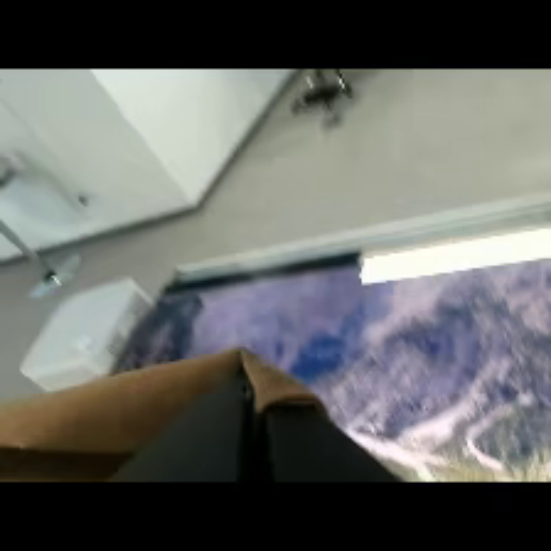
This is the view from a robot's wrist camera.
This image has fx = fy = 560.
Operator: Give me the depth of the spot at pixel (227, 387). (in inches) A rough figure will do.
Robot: 6 in
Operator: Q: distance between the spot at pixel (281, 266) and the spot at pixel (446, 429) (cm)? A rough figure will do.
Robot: 63 cm
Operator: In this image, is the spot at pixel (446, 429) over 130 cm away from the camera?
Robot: no
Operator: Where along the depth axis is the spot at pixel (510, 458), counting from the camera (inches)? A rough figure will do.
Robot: 28 in
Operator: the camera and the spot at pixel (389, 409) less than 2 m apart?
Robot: yes
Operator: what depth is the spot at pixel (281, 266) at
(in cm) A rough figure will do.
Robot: 131 cm
